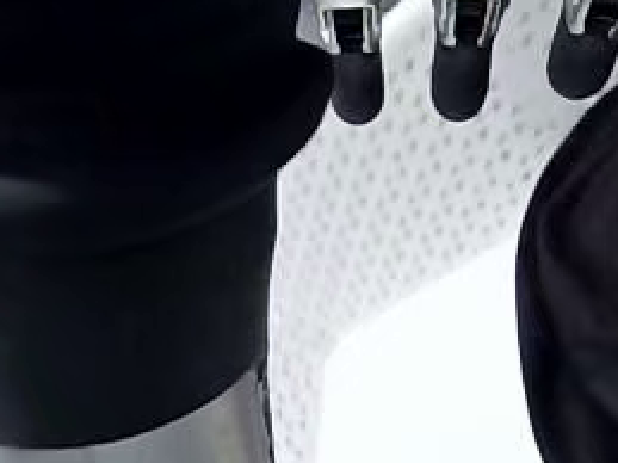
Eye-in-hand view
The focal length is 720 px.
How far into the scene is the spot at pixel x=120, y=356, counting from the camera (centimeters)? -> I'd estimate 6.6 cm.
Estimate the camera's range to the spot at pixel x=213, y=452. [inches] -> I'd say 3.0 in.
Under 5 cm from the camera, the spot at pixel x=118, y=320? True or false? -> False.
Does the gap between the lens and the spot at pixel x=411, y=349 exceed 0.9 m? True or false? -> False.
